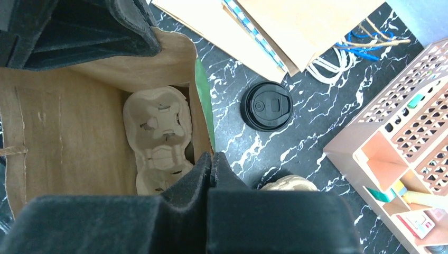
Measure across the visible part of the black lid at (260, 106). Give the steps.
True size: about 8.6 cm
Endpoints: (241, 106), (292, 106)
Size in the image = 292 - 241 = 51 px
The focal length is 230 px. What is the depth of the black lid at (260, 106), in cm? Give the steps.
Distance = focal length * true size / size in the image = 230 * 8.6 / 51 = 38.8 cm
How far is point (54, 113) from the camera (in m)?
0.168
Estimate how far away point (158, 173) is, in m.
0.344
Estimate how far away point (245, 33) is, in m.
0.409
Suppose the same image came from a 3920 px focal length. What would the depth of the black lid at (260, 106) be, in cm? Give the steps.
Distance = focal length * true size / size in the image = 3920 * 8.6 / 51 = 661.0 cm
